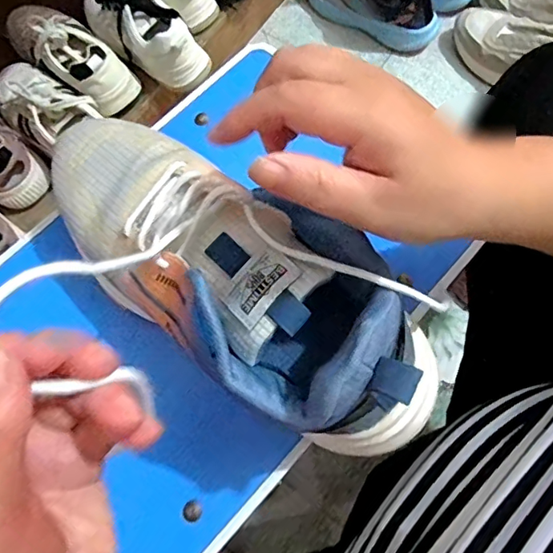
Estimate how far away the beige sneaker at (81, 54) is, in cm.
75.4
